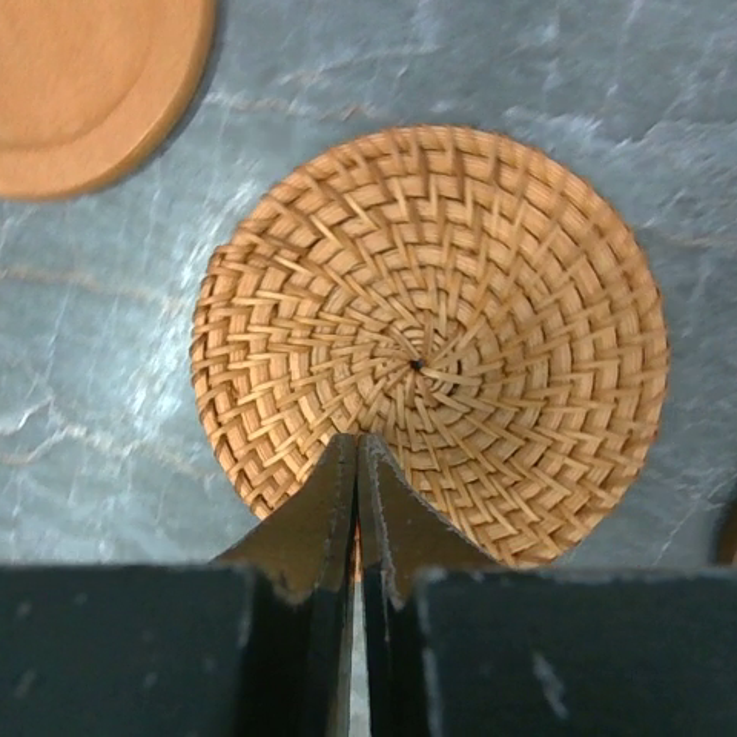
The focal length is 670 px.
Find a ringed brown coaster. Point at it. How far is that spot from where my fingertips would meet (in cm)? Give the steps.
Where the fingertips would meet: pixel (358, 447), depth: about 14.9 cm
Ringed brown coaster: pixel (427, 310), depth: about 14.6 cm
Forward = object depth - fingertip depth = 14.6 - 14.9 = -0.3 cm
Right of the fingertips: about 1.5 cm
Down from the fingertips: about -3.0 cm
Distance = sqrt(forward^2 + right^2 + down^2) = sqrt((-0.3)^2 + 1.5^2 + (-3.0)^2) = 3.4 cm
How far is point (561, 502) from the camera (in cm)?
14.9
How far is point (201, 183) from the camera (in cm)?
15.4
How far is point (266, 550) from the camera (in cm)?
8.2
